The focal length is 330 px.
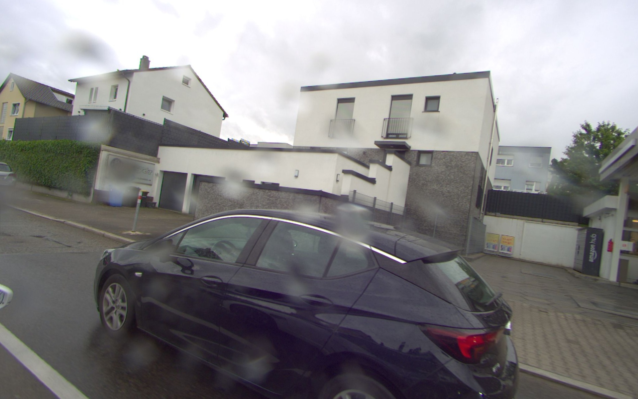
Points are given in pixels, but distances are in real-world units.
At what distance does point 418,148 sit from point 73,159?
59.2ft

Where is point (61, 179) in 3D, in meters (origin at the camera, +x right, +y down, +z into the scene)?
(-14.09, -1.50, 17.83)

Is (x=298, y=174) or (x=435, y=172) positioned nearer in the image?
(x=298, y=174)

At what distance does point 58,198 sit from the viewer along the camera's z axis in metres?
18.0

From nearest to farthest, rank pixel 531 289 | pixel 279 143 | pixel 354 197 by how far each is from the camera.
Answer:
pixel 531 289
pixel 354 197
pixel 279 143

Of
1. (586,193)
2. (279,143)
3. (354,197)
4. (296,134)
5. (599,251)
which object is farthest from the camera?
(279,143)

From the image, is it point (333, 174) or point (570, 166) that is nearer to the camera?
point (333, 174)

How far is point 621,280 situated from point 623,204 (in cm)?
298

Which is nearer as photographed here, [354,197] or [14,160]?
[354,197]

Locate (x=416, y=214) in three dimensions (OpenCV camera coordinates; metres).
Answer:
(4.76, 0.31, 16.20)

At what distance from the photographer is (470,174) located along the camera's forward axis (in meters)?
15.1

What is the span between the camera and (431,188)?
52.4ft

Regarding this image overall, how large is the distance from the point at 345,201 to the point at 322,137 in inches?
366

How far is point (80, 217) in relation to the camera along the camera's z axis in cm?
1167

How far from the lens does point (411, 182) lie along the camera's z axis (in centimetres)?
1645

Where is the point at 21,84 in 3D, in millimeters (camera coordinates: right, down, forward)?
(-34569, -13709, 37854)

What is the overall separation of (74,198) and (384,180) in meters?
16.4

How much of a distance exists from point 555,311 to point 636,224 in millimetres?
15230

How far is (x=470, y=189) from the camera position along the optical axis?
1506cm

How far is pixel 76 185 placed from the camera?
668 inches

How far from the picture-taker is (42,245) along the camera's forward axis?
22.4 ft

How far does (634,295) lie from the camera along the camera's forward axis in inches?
435

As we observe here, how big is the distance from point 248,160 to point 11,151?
1828 centimetres
